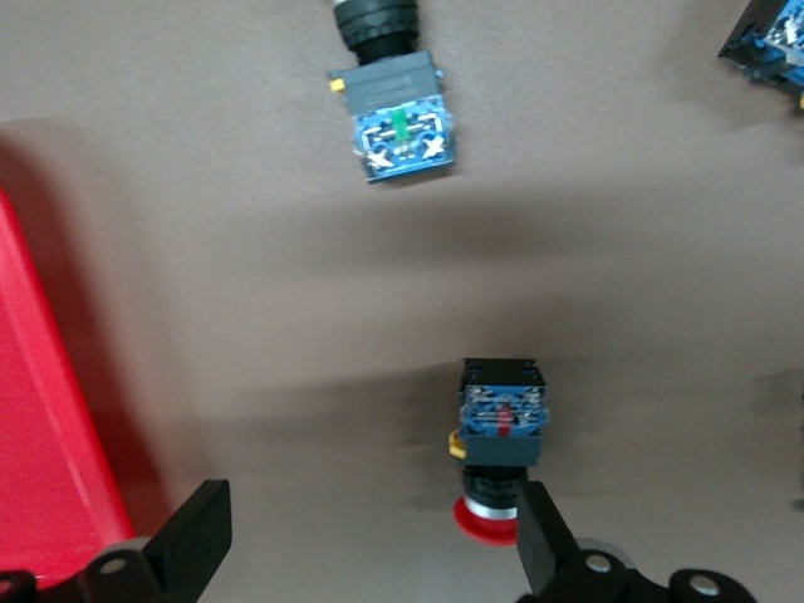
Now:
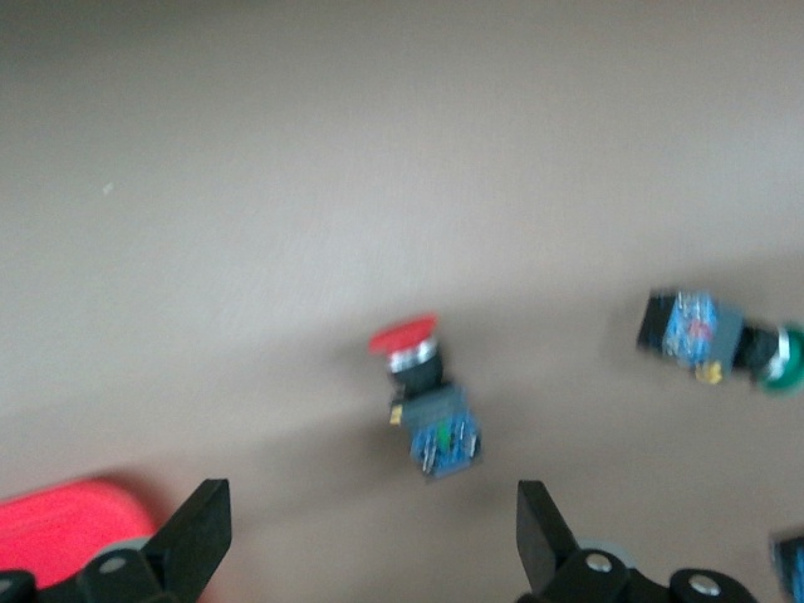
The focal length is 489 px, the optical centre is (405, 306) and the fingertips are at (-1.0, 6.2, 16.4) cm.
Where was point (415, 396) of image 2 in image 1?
[367, 62]
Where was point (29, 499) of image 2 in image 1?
out of view
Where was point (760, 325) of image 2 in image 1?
out of view
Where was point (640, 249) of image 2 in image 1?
out of view
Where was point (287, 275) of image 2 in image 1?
out of view
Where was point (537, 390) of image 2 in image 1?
[549, 91]
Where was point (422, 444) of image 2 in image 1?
[370, 128]
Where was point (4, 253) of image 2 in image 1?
out of view
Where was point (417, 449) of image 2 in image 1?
[361, 135]
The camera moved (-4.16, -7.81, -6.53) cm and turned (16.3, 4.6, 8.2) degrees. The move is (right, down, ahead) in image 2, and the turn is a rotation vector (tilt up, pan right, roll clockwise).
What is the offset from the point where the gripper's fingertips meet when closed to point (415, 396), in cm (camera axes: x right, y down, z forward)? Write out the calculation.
In image 1: (367, 62)
Lens distortion: small
Without the rotation = (367, 62) rotated by (-16.3, -4.6, -8.2) degrees = (310, 225)
Disparity in y = 225 - 396 = -171 px
Pixels from centre = 225 - 306 = -81 px
Depth = (focal length · move down - pixels from centre · move ahead) / disparity = (489 · (-7.81) - (-81) · (-6.53)) / (-171) = (-3819.09 - 528.93) / (-171) = -4348.02 / (-171) = 25.4 cm
Right of the camera = (x - centre x) · depth / focal length = (415 - 405) · 25.4 / 489 = 0.5 cm
Down from the camera = (y - centre y) · depth / focal length = (396 - 306) · 25.4 / 489 = 4.7 cm
From the fingertips = (right, down, depth) - fingertips = (0.5, 4.7, 25.4) - (-1.0, 6.2, 16.4) = (1.5, -1.5, 9.0) cm
Between the fingers? no
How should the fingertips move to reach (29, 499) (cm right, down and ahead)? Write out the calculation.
In image 1: out of view, so can't triangulate
Estimated depth ≈ 24.2 cm
Right of the camera ≈ -18.9 cm
Down from the camera ≈ 9.6 cm
From the fingertips = (right, down, depth) - fingertips = (-18.9, 9.6, 24.2) - (-1.0, 6.2, 16.4) = (-17.9, 3.4, 7.8) cm
Between the fingers? no
